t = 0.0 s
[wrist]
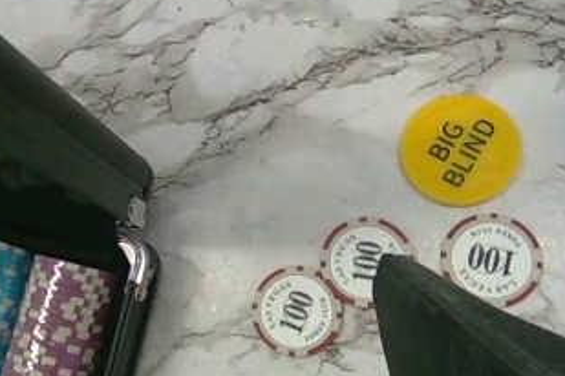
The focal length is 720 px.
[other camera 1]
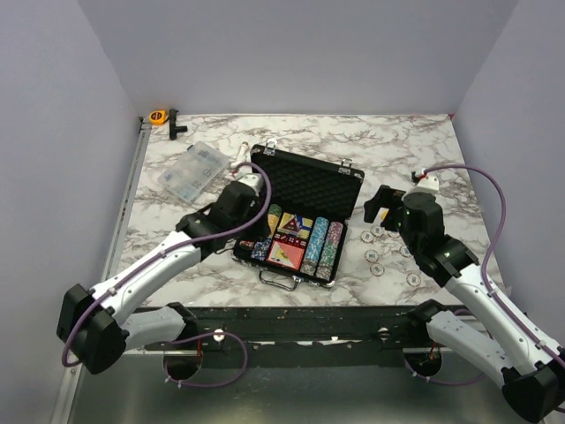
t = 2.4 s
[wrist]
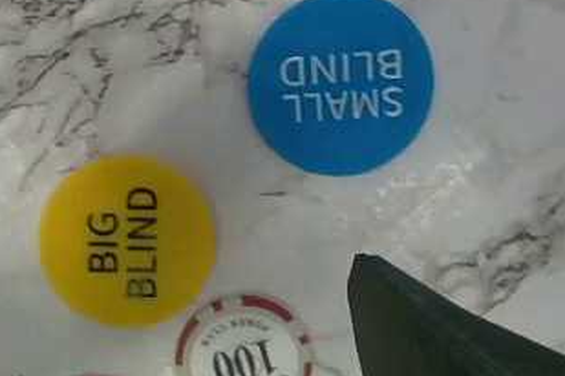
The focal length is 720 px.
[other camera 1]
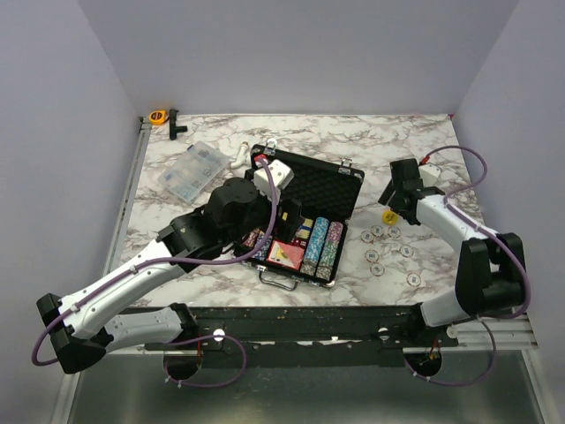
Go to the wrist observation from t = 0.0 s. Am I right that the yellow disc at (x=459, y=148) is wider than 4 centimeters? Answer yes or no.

Yes

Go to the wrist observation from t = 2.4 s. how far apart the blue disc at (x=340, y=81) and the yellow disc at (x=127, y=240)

It's about 7.4 centimeters.

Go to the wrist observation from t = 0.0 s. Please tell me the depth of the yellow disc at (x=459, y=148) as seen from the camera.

It's about 31.5 centimeters away.

